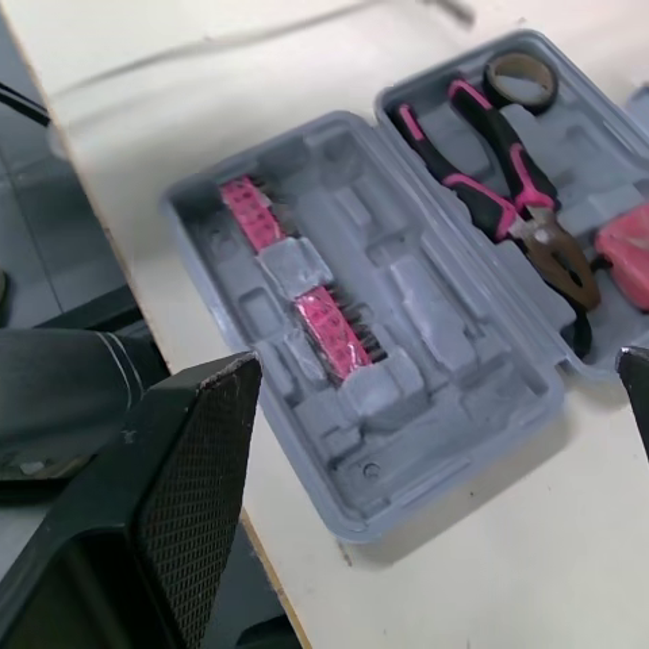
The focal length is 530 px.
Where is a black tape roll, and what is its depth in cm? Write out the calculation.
Location: (515, 64)
Edges: (484, 73), (558, 89)
Size in pixels = √((558 - 484)² + (89 - 73)²) = 76 px
Actual size ≈ 4.5 cm
Depth = focal length · actual size / size in pixels = 530 · 4.5 / 76 = 31.4 cm
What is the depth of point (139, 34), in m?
0.350
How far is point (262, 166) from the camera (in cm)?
28.7
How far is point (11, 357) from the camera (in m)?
0.364
